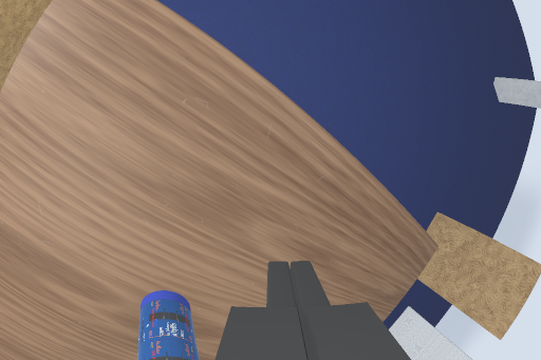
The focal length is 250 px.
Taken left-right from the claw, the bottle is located 0.095 metres to the left.
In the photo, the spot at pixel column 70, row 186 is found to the left of the gripper.
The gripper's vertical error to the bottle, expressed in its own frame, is 0.107 metres down.
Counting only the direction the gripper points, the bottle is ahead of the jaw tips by 0.041 metres.
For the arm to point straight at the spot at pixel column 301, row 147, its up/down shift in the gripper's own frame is 0.080 metres up.
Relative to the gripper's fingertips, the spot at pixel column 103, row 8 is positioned 0.160 metres to the left, 0.200 metres up and 0.032 metres forward.
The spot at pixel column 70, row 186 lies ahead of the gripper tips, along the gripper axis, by 0.064 metres.
